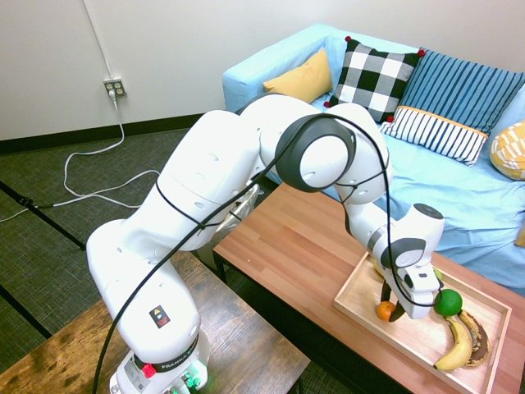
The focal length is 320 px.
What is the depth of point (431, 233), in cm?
70.1
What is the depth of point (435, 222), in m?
0.692
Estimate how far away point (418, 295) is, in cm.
73.3
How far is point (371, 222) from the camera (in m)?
0.728
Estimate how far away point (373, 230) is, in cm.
71.4
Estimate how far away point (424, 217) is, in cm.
69.3
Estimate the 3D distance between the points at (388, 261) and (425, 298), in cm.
14.9
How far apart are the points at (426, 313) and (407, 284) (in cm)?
7.9
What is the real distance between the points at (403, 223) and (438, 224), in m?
0.076
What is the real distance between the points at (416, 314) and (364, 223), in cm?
24.3
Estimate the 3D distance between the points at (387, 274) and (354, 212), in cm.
25.2
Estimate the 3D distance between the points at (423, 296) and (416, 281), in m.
0.040
